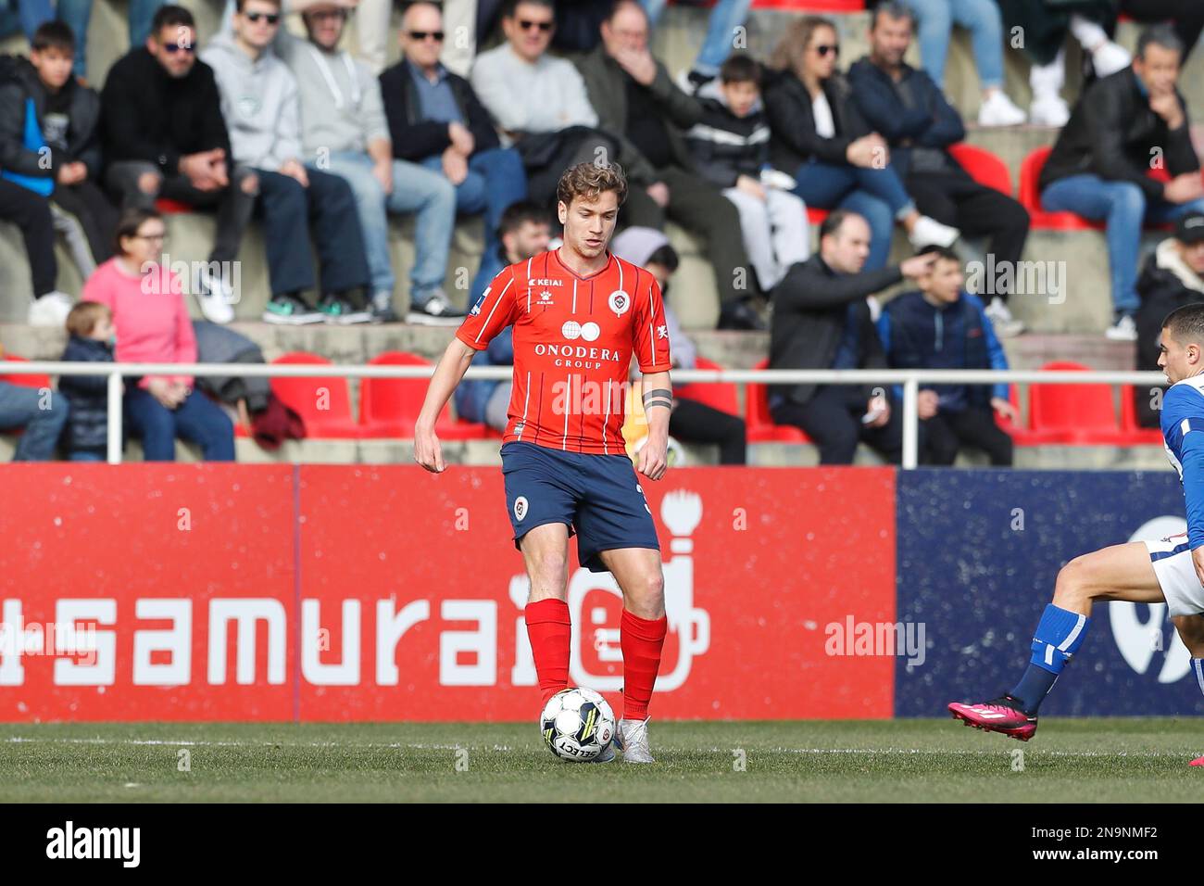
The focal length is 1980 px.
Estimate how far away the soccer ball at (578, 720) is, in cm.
643.8
